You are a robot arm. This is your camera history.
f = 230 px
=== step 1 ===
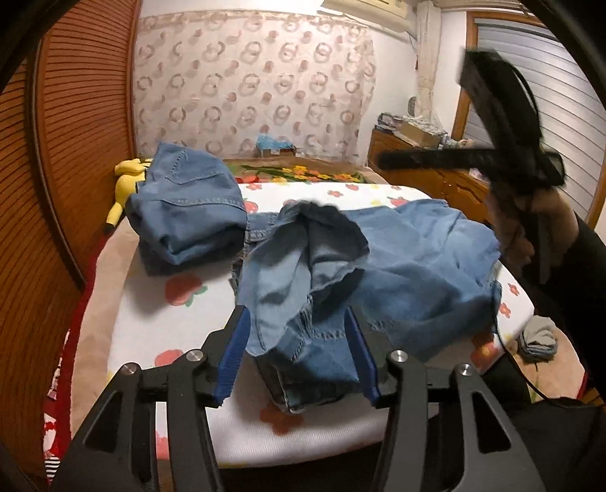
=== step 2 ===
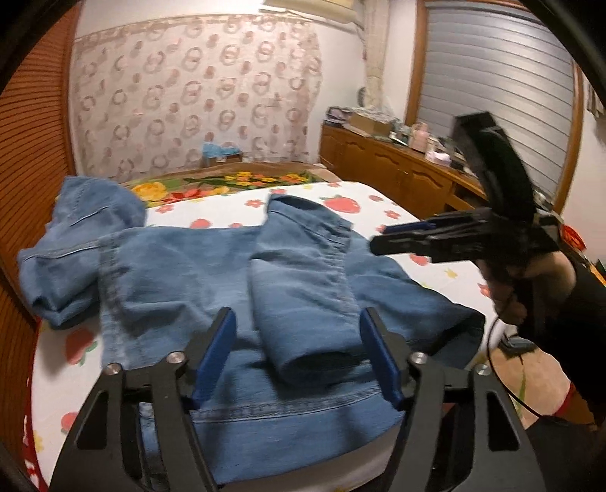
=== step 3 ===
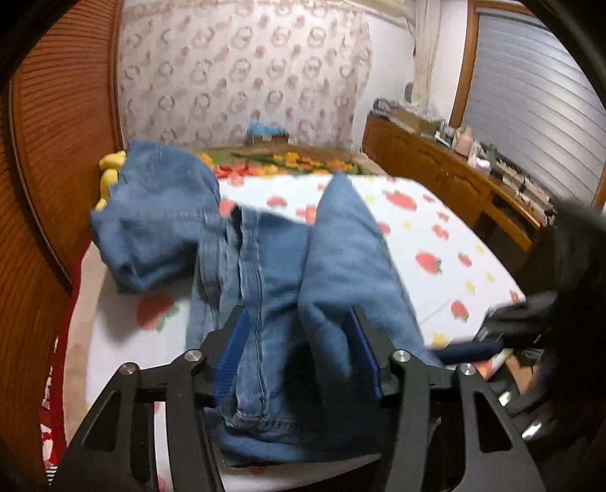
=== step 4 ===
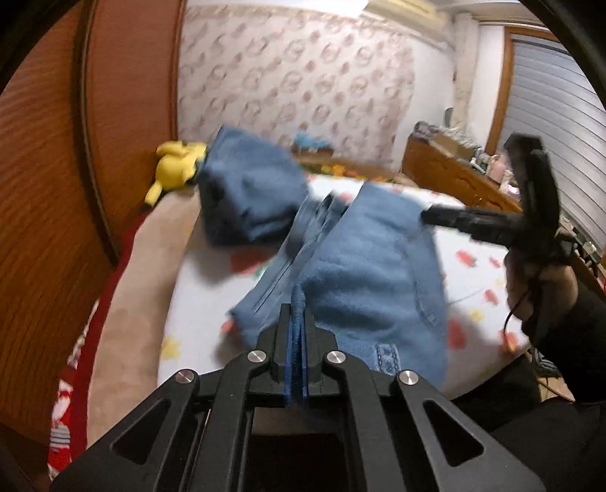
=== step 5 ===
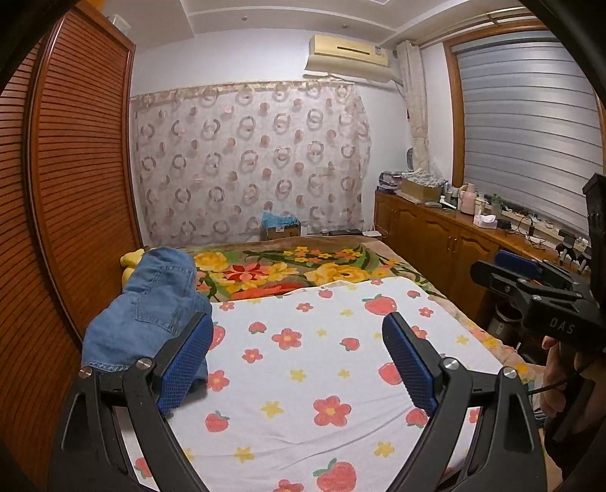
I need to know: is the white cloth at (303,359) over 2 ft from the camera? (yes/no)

no

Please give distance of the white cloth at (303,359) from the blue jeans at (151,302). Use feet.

About 0.9 ft apart.

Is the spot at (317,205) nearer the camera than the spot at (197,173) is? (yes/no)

no

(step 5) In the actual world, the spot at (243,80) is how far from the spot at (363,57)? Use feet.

Best guess: 3.9 ft.

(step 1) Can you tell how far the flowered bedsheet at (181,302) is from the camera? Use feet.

Roughly 0.8 ft.

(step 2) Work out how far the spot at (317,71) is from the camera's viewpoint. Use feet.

5.8 ft from the camera.

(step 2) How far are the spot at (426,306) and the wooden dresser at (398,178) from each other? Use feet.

approx 5.1 ft

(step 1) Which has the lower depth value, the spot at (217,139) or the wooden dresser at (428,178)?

The nearer one is the wooden dresser at (428,178).

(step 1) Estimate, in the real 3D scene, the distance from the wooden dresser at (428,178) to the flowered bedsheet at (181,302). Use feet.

6.1 ft

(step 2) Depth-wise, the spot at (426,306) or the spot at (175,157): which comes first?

The closer one is the spot at (426,306).

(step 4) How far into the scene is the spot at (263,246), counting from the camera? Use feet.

It's 1.0 ft away.

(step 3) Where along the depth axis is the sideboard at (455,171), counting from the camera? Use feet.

It's roughly 4.1 ft from the lens.

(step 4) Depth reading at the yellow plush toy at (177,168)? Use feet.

Its depth is about 2.7 ft.

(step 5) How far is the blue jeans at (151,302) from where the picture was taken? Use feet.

1.0 ft, roughly.

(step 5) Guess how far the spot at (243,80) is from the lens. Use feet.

5.5 ft or so.

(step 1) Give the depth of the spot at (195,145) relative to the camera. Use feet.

About 6.1 ft.

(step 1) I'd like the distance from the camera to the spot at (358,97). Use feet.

The spot at (358,97) sits about 6.1 ft away.

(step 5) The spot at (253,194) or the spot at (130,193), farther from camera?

The spot at (253,194), I'd say.

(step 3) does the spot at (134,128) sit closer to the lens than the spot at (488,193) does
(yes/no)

no

